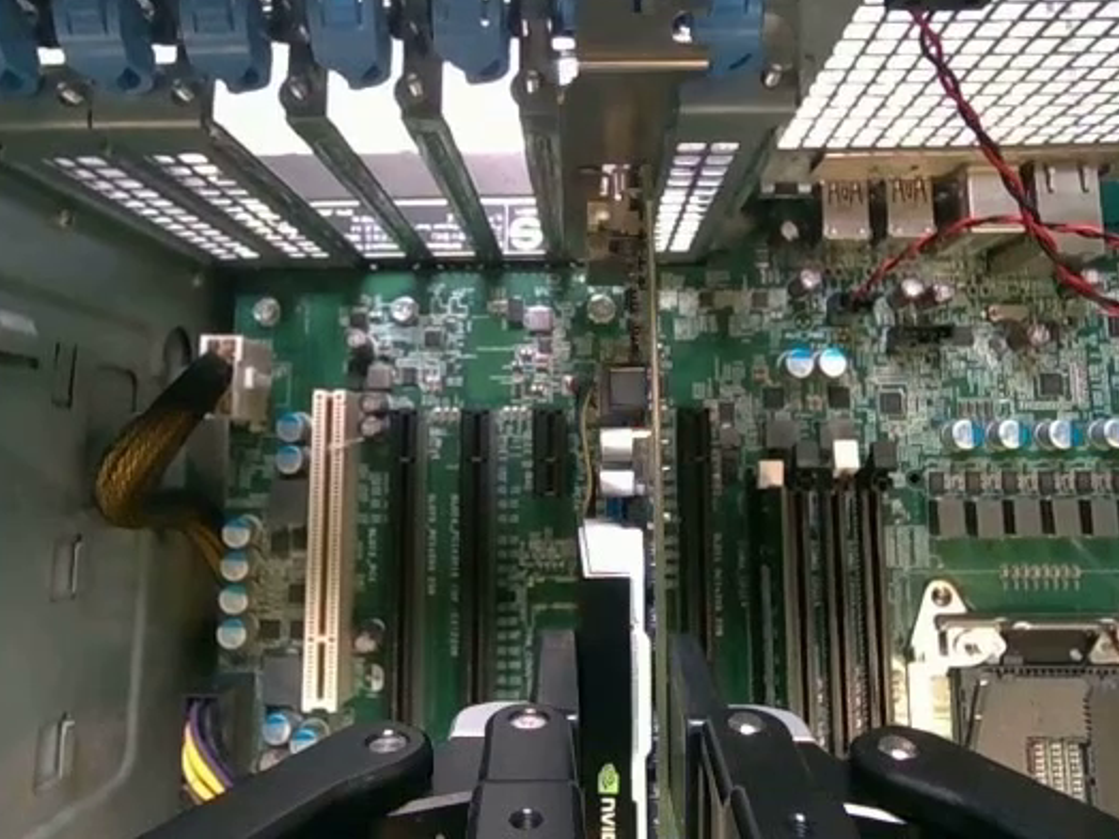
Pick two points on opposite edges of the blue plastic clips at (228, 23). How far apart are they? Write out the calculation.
Actual size ≈ 1.3 cm
Endpoints: (180, 33), (264, 17)
Size in pixels = sqrt((264 - 180)^2 + (33 - 17)^2) = 86 px
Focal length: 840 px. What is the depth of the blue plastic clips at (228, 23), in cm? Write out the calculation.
Distance = focal length * actual size / size in pixels = 840 * 1.3 / 86 = 12.7 cm
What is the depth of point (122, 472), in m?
0.178
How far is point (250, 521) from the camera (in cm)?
23.9
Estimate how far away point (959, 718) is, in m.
0.226
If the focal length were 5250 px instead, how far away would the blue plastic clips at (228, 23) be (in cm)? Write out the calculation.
Distance = focal length * actual size / size in pixels = 5250 * 1.3 / 86 = 79.4 cm
